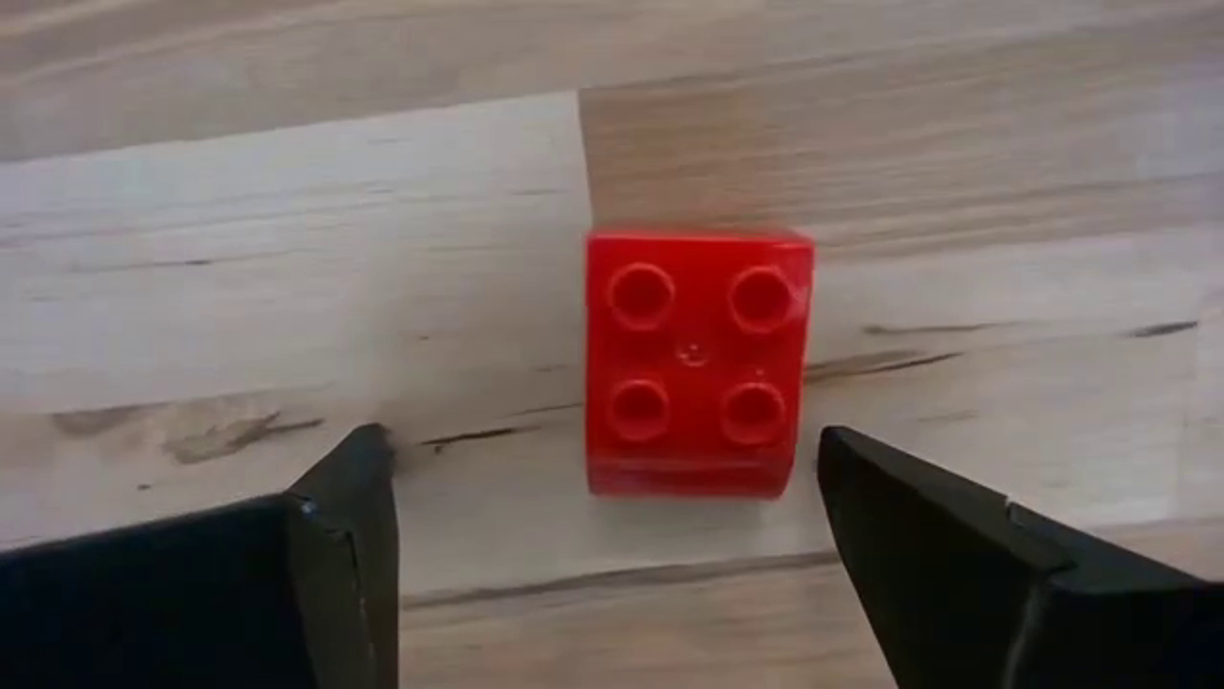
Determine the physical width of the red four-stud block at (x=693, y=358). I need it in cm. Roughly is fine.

3 cm

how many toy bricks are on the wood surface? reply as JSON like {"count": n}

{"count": 1}

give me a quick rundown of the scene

A red toy brick with round studs on top sits on a light wood surface with darker grain streaks. Two black gripper fingers reach in from the bottom left and bottom right. Nothing else is on the visible part of the surface.

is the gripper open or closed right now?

It's open, with a clear gap between the two fingers.

